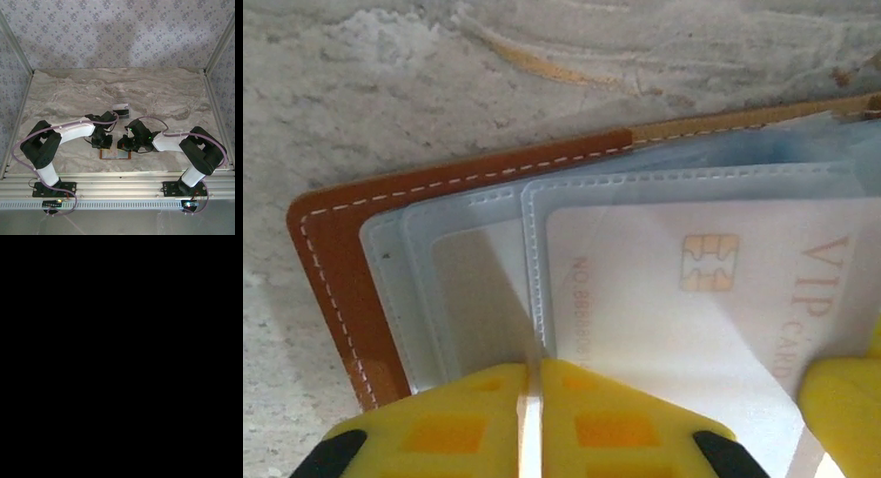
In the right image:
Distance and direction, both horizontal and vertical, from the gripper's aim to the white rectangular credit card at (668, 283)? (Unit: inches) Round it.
1 inch to the right and 1 inch up to line up with the white rectangular credit card at (668, 283).
